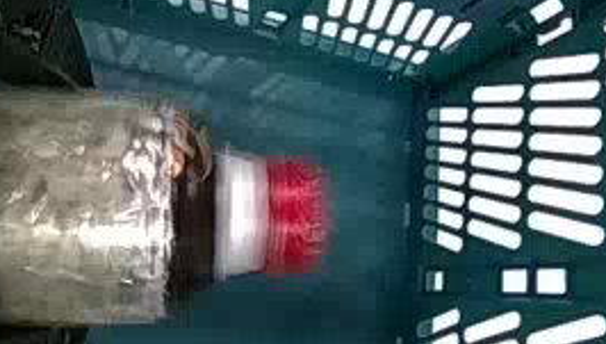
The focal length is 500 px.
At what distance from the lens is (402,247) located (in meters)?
0.344

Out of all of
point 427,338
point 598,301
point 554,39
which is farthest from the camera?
point 427,338

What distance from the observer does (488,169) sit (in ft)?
0.952

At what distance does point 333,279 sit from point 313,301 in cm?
2.1

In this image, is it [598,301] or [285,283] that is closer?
[598,301]

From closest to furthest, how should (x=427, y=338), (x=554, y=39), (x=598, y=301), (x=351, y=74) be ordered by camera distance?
(x=598, y=301) → (x=554, y=39) → (x=427, y=338) → (x=351, y=74)

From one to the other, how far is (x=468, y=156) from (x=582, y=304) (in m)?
0.113

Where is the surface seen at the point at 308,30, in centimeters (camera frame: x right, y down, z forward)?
(0.3, -8.8, 31.5)

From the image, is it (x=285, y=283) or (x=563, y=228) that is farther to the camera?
(x=285, y=283)

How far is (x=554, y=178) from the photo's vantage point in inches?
9.78

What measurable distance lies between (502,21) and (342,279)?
0.595 ft

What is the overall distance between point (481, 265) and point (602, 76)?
11.2 cm

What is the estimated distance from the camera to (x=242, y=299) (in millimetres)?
303

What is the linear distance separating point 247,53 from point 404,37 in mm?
101

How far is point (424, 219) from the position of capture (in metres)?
0.334

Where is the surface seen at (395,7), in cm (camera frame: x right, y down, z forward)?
(5.0, -9.0, 28.0)

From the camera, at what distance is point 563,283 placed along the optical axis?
231 millimetres

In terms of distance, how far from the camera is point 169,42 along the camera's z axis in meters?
0.314

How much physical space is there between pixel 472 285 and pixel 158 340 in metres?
0.185

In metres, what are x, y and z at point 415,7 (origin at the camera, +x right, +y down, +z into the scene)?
(0.061, -0.090, 0.279)

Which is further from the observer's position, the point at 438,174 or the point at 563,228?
the point at 438,174

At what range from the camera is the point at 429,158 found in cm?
34.0

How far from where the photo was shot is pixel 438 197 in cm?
32.5
